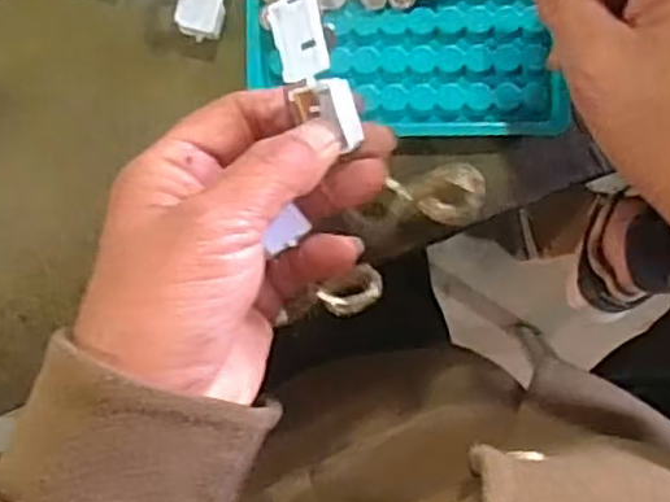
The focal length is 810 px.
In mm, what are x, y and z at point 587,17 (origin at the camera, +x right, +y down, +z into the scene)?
(83, -76, 264)

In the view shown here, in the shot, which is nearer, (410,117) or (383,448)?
(410,117)

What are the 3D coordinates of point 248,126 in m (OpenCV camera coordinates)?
(-0.030, -0.043, 0.287)

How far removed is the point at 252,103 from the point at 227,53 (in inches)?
2.53

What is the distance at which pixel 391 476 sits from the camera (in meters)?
0.364

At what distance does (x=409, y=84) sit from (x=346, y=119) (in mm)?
68

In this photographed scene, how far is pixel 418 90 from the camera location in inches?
13.14

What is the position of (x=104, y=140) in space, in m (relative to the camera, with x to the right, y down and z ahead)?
(-0.095, -0.045, 0.344)

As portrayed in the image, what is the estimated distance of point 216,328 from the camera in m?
0.243

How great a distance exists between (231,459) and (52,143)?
16.4 cm

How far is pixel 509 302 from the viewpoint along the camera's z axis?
39.60 inches

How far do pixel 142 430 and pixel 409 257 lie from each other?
361 mm

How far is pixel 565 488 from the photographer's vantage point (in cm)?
22.1

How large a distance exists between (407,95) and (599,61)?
0.094m

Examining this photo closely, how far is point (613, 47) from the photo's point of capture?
0.255 metres

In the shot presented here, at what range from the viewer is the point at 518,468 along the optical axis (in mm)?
226

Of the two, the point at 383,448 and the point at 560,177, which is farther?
the point at 383,448

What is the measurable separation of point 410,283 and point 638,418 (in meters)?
0.233

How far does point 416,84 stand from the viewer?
0.334 meters

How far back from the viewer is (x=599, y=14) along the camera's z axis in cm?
26.2
